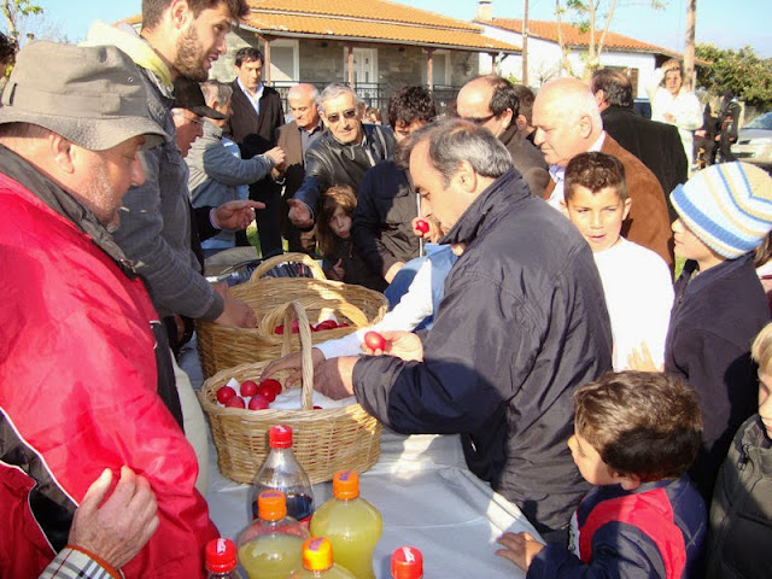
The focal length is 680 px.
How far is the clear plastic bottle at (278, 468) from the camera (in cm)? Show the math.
Edge pixels: (288, 426), (288, 515)
Physical size ~ 21.6 cm
Size in the image = 515 - 426 = 89 px
Depth = focal length * physical size / size in the image = 680 * 21.6 / 89 = 165.0 cm
